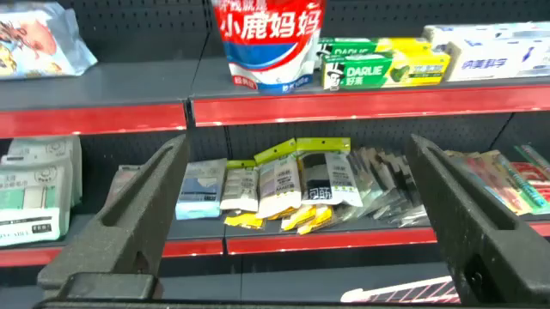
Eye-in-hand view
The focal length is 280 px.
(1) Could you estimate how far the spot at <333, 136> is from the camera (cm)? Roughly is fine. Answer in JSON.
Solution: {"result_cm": 87}
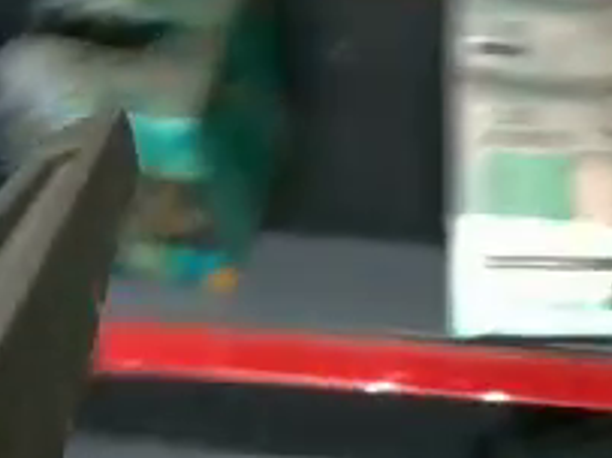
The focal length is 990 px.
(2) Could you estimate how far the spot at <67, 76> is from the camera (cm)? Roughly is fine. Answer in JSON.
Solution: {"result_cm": 70}
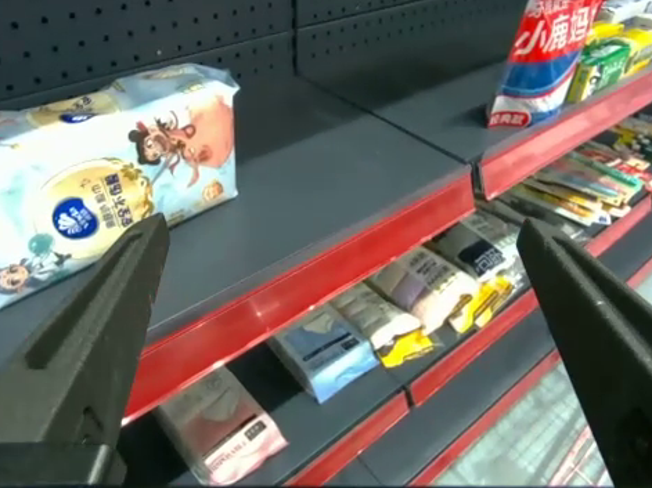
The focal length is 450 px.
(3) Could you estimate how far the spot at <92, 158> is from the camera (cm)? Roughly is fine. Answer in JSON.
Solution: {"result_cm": 30}
